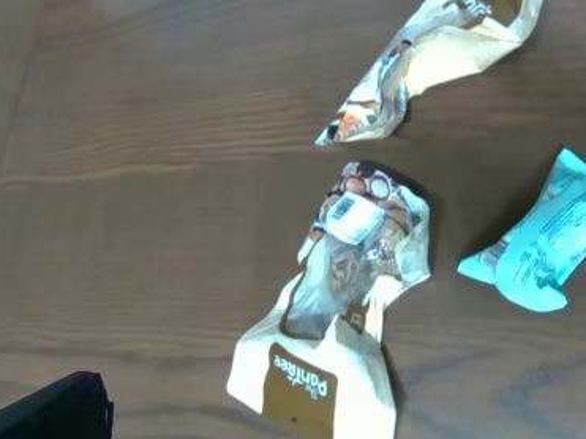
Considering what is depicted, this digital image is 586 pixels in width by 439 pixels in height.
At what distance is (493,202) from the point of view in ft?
1.32

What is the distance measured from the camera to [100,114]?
0.63 m

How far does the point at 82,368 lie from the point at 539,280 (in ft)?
1.39

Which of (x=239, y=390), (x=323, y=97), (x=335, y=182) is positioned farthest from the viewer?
(x=323, y=97)

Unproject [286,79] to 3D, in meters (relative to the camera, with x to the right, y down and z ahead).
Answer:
(-0.005, -0.144, 0.533)

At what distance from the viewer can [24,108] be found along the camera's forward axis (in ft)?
2.26

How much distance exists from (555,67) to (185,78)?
15.19 inches

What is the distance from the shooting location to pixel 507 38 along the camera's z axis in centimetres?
39.1

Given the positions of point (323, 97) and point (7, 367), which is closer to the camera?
point (323, 97)

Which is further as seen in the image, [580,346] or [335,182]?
[335,182]

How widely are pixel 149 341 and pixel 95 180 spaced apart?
0.20 m

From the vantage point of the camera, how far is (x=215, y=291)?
48.4 cm

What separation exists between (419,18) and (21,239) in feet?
1.62

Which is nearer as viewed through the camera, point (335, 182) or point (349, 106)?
point (349, 106)

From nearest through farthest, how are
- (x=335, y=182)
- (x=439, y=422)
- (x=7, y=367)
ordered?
1. (x=439, y=422)
2. (x=335, y=182)
3. (x=7, y=367)

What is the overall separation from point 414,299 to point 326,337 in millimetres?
85

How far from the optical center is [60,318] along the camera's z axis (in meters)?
0.55

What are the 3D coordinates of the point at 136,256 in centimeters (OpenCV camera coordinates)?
(-15.5, 3.7, 53.5)

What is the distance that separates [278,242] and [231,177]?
0.09 m

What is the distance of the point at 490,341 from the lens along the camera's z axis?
37.1cm

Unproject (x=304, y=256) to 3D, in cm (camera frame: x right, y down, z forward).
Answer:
(1.1, 3.2, 44.9)

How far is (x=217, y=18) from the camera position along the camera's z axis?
0.60 meters

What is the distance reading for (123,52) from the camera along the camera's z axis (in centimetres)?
64.8
